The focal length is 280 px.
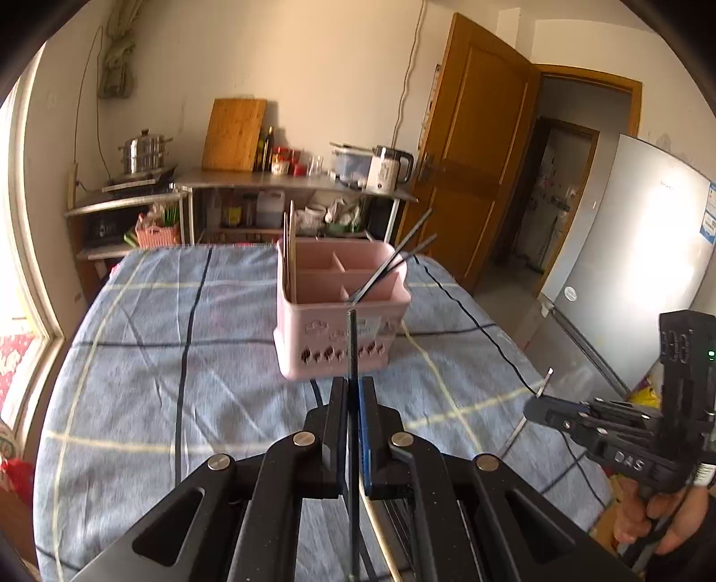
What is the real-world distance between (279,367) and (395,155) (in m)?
1.21

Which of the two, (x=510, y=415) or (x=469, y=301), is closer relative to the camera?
(x=510, y=415)

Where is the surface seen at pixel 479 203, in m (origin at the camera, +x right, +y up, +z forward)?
(0.808, 0.718, 1.557)

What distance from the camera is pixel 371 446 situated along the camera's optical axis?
3.08 inches

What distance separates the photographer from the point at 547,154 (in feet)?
7.70

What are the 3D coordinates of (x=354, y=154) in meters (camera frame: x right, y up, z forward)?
(-0.003, 0.848, 1.292)

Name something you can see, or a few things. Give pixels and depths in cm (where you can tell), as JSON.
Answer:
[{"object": "black chopstick", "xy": [351, 350]}, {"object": "fridge", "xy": [626, 268]}, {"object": "pink divided basket", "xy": [342, 313]}, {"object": "wooden door", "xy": [470, 157], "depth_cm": 133.6}]

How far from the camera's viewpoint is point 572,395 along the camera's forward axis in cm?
76.5

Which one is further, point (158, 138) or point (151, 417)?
point (158, 138)

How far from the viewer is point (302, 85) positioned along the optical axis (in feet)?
3.76

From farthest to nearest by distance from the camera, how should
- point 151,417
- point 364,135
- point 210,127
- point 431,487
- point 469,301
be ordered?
point 364,135, point 210,127, point 469,301, point 151,417, point 431,487

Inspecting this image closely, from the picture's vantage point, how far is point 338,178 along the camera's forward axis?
1.42 metres

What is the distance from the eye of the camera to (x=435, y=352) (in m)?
0.41

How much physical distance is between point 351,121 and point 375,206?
0.57 m

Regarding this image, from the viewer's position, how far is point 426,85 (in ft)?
4.23

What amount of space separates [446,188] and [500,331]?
1.24 meters

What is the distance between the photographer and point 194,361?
30.3 centimetres

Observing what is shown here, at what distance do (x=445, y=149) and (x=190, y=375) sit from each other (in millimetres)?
1568
